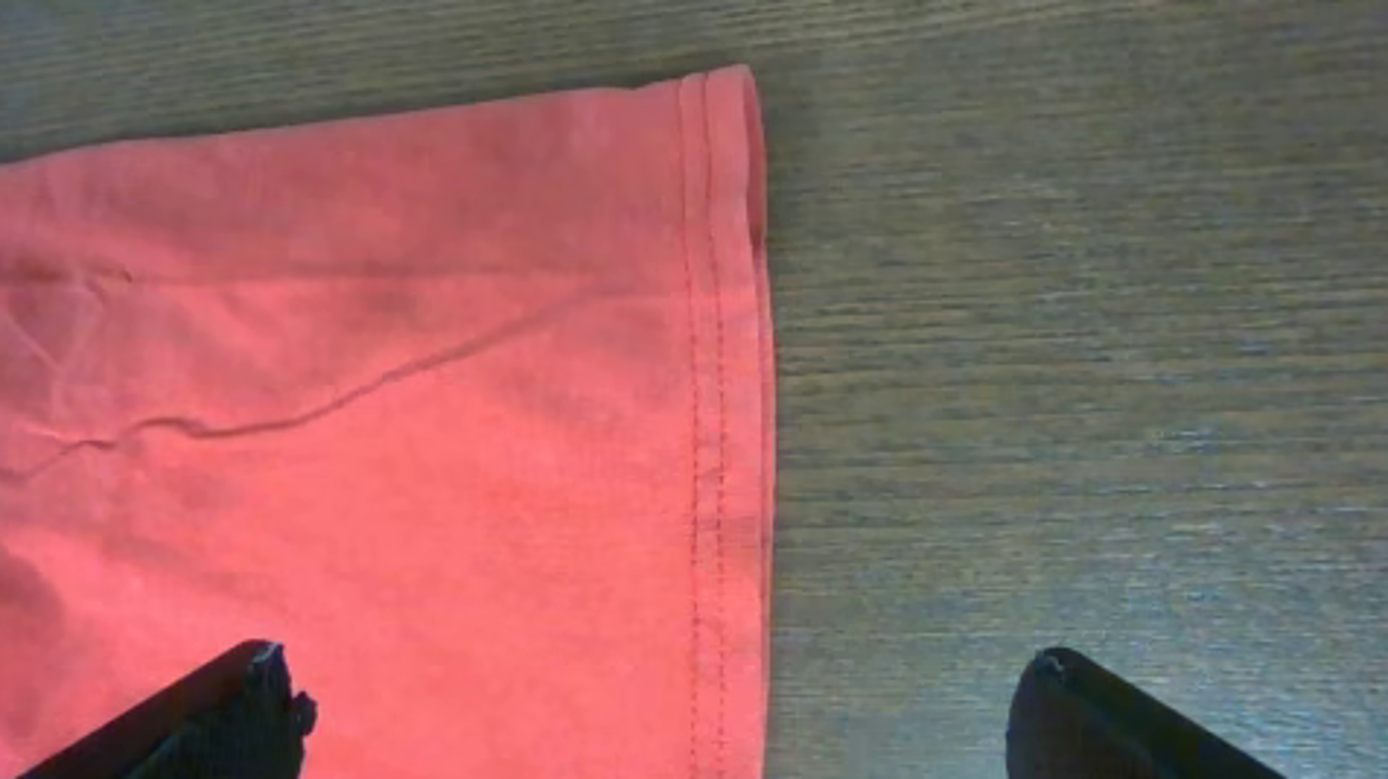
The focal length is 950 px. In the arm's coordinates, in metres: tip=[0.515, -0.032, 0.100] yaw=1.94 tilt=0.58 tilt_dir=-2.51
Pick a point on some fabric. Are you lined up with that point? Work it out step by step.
Fabric: pixel (307, 389)
Spot straight below the gripper: (737, 578)
Gap right in the image ≈ -0.100 m
Gap up in the image ≈ 0.041 m
Image right, in the arm's axes = (cos(yaw), sin(yaw)) = (cos(1.94), sin(1.94)) = (-0.361, 0.933)
Image up, in the arm's axes = (-sin(yaw), cos(yaw)) = (-0.933, -0.361)
Move = gap right * image right + gap up * image up = -0.100 * (-0.361, 0.933) + 0.041 * (-0.933, -0.361) = (-0.002, -0.108) m
Target = tip + move = (0.515, -0.032) + (-0.002, -0.108) = (0.513, -0.140) m
Distance to move = sqrt((-0.002)^2 + (-0.108)^2) = 0.108 m
Lined up (within 0.02 m)? 0.108 >= 0.02, so no
